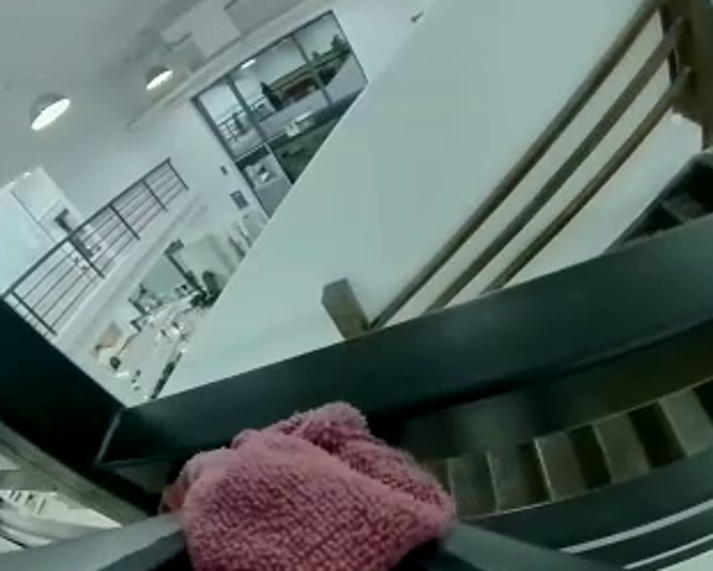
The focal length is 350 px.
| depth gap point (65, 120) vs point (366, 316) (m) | 2.36 |
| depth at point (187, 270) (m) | 8.69 |
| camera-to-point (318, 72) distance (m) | 6.87 |
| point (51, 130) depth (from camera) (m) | 4.12 |
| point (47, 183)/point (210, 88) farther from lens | point (210, 88) |
